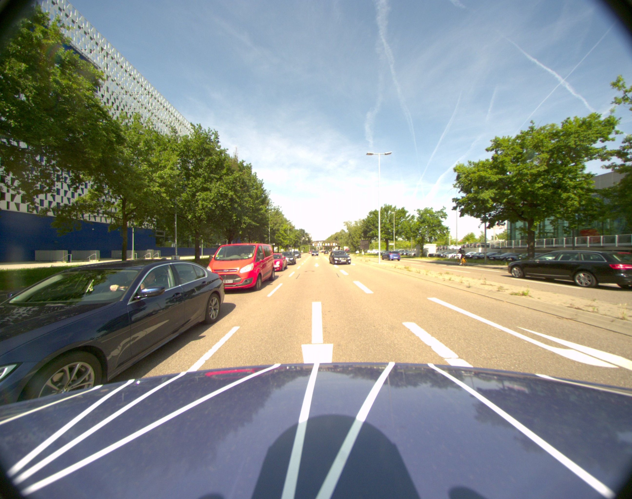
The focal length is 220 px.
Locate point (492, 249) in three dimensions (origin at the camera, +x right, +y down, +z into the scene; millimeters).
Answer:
(40160, -490, 50763)

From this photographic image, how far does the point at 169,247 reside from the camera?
4187 centimetres

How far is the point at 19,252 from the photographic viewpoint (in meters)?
20.9

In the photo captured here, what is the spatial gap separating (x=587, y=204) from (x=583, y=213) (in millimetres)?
901

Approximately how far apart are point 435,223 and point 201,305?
3842 cm

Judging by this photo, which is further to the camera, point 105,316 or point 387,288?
point 387,288

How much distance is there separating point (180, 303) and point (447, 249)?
71.6m

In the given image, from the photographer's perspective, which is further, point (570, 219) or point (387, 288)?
point (570, 219)

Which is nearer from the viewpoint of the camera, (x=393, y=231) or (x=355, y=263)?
(x=355, y=263)

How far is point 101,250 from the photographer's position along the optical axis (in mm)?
28750

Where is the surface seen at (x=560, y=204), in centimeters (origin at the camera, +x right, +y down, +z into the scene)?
(1940, -381, 1772)

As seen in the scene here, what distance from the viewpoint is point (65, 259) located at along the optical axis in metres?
24.7

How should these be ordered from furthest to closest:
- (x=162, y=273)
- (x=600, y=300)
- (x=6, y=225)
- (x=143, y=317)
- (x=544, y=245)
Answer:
(x=544, y=245) > (x=6, y=225) > (x=600, y=300) > (x=162, y=273) > (x=143, y=317)

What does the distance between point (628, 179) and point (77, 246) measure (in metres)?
45.6

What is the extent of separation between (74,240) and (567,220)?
154ft

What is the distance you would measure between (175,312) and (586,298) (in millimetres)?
11320

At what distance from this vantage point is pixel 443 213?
3672 cm

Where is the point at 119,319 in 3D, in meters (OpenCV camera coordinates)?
(-2.38, 0.81, 2.67)

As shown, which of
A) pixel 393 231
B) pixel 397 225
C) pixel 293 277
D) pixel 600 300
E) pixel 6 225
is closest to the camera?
pixel 600 300

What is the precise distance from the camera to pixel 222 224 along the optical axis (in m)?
25.9

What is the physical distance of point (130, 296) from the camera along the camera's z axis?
348 cm

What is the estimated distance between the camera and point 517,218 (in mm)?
21874

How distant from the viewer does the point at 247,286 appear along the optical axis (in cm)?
806
